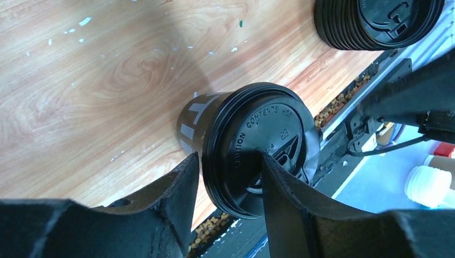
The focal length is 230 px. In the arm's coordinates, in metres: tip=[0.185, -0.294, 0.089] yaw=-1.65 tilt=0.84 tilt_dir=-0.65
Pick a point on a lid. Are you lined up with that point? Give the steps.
Lid: at (252, 134)
Where the gripper would land if lowered straight down: (229, 158)
Gap right in the picture ≈ 0.005 m
Gap up in the picture ≈ 0.018 m
Picture right, in the arm's axes = (cos(yaw), sin(yaw)) = (cos(-1.65), sin(-1.65)) = (-0.079, -0.997)
Picture up, in the arm's axes = (-sin(yaw), cos(yaw)) = (0.997, -0.079)
Move = gap right × picture right + gap up × picture up = 0.005 × (-0.079, -0.997) + 0.018 × (0.997, -0.079) = (0.018, -0.006) m
Goal = tip + move = (0.185, -0.294) + (0.018, -0.006) = (0.203, -0.300) m
Distance to move = √(0.018² + (-0.006)²) = 0.019 m
Lined up (within 0.02 m)? 0.019 < 0.02, so yes
